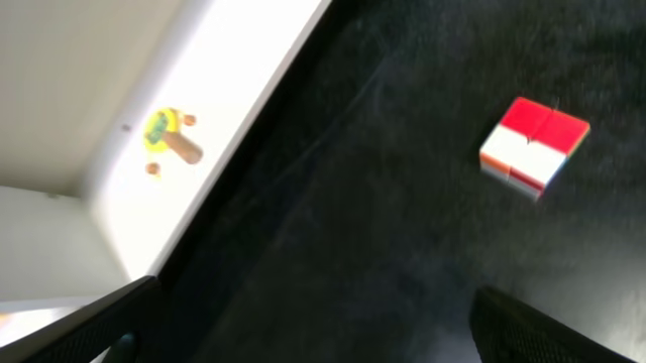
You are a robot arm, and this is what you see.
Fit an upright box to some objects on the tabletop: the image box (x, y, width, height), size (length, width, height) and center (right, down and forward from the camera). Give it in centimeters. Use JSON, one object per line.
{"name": "red and white cube", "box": [479, 98, 111, 102], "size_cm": [5.5, 5.0, 5.2], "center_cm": [15.9, -2.2, 25.5]}

